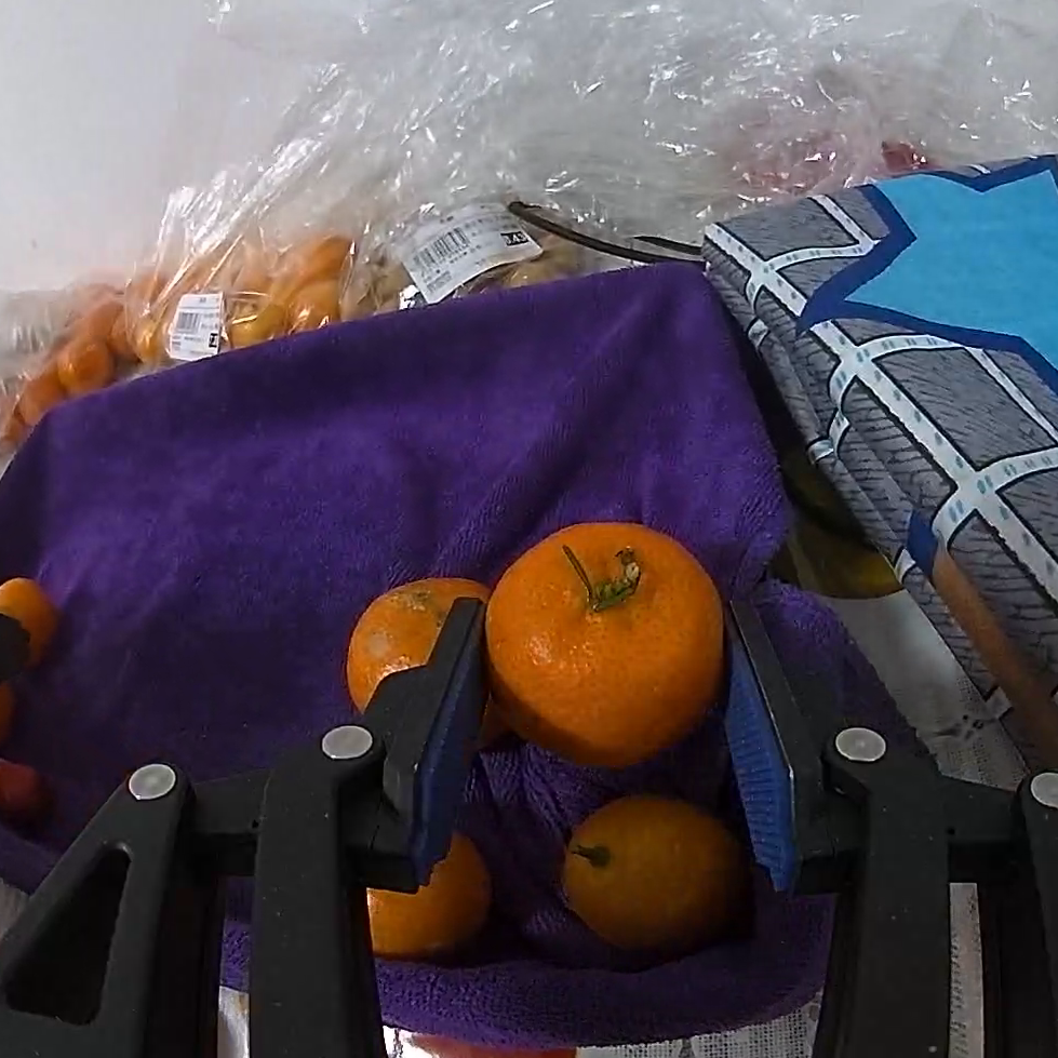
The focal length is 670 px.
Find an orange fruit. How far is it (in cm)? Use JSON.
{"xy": [605, 621], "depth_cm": 10.2}
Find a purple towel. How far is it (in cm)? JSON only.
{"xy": [210, 520], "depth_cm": 21.9}
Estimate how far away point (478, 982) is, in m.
0.08
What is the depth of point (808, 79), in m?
0.27
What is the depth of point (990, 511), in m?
0.11
